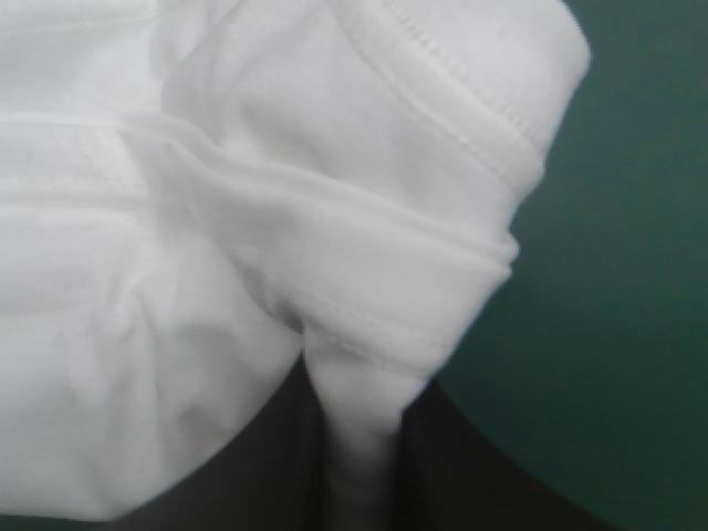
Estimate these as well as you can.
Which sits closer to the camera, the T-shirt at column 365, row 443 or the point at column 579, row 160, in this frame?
the T-shirt at column 365, row 443
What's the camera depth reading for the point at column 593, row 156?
6.7 in
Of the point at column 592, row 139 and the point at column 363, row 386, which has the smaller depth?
the point at column 363, row 386
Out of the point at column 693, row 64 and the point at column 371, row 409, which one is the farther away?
the point at column 693, row 64
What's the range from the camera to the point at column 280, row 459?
3.0 in
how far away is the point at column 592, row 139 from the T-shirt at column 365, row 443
4.8 in
